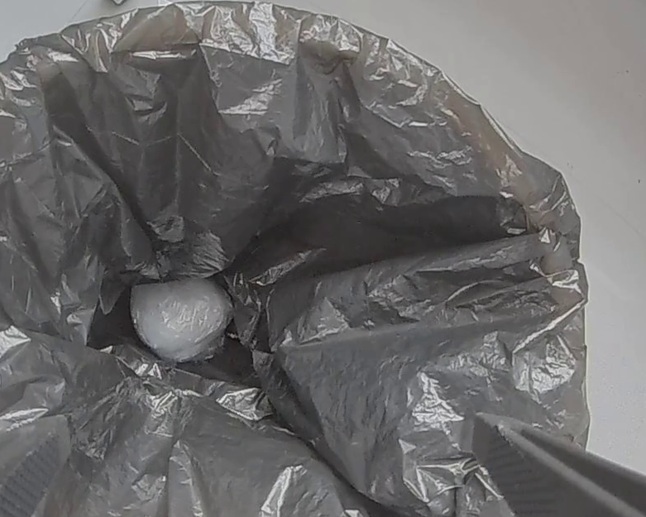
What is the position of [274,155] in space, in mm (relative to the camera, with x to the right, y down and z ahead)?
(-15, -32, 130)

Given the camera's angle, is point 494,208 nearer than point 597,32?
Yes

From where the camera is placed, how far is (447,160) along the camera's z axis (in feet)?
0.417

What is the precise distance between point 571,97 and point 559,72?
0.112 feet

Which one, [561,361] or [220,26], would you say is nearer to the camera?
[220,26]

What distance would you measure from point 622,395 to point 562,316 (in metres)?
0.495

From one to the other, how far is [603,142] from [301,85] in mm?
529

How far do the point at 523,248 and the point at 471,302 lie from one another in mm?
23

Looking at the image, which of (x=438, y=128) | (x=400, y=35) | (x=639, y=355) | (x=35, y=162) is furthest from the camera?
(x=639, y=355)

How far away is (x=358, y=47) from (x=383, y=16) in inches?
13.99

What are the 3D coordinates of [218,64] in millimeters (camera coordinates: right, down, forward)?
(-26, -50, 101)

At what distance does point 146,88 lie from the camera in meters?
0.101

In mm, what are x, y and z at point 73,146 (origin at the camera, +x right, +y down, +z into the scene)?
(-68, -30, 101)

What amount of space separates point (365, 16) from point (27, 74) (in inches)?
15.41

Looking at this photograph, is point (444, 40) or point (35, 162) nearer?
point (35, 162)

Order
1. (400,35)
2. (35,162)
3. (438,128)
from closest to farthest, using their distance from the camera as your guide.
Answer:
(35,162), (438,128), (400,35)

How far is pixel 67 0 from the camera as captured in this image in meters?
0.310

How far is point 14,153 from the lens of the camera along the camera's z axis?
8.7 centimetres

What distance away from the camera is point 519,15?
46.0 centimetres

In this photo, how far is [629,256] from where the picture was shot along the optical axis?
0.493 metres

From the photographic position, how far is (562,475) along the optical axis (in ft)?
0.221

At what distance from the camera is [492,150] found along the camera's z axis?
0.401ft

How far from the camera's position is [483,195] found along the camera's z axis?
0.127 meters
